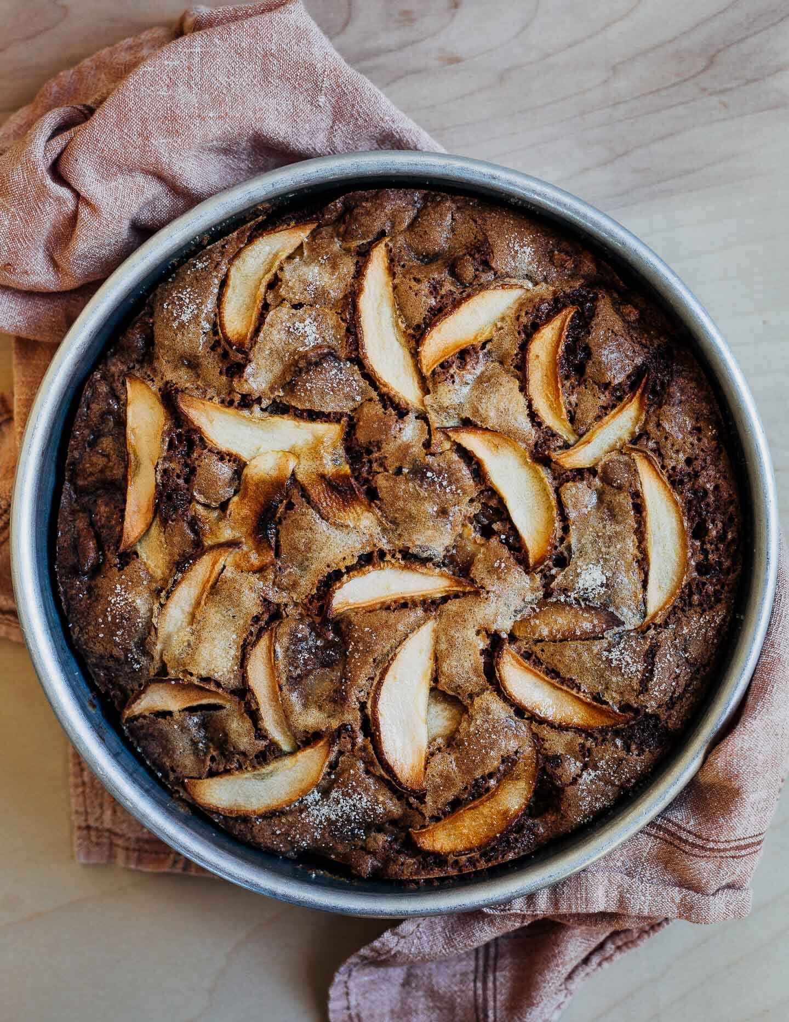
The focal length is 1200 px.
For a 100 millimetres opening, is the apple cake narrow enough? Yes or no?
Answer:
No
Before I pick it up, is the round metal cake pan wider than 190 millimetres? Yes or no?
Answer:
Yes
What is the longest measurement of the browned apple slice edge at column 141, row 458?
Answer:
54 millimetres
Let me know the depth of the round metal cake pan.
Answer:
407 millimetres
